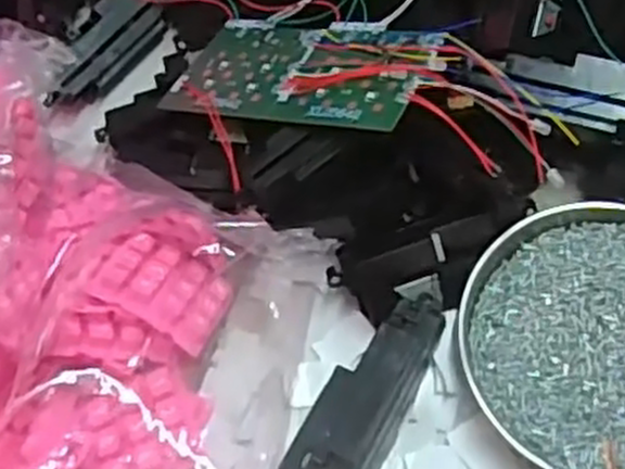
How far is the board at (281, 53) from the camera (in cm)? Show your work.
Opposite edges: (160, 107), (444, 35)
True size ~ 15.0 cm
Size in pixels = sqrt((444 - 160)**2 + (107 - 35)**2) = 293 px
Focal length ~ 860 px
Depth = focal length * true size / size in pixels = 860 * 15.0 / 293 = 44.0 cm
